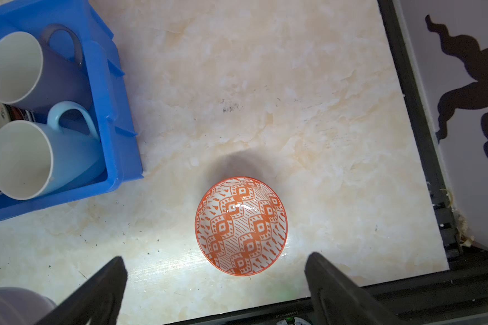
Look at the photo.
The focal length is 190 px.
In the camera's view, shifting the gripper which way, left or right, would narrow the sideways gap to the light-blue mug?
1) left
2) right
1)
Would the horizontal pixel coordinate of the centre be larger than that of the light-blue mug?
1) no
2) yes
2)
